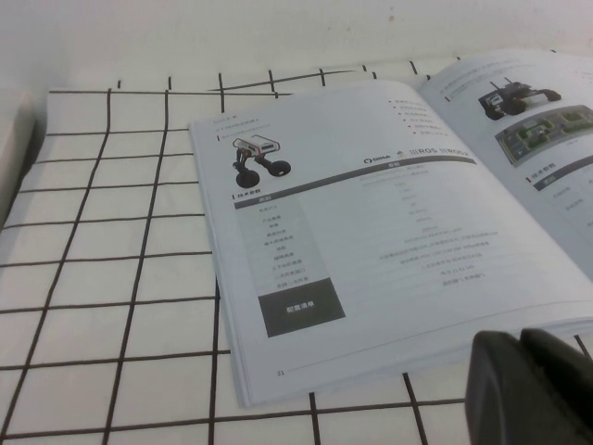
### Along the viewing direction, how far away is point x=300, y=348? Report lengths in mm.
300 millimeters

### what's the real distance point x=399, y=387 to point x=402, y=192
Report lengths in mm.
154 millimeters

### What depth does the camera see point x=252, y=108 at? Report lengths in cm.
49.6 centimeters

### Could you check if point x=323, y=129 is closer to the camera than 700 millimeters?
Yes

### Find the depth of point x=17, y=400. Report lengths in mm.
278 millimeters

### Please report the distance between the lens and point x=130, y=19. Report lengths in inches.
19.9 inches

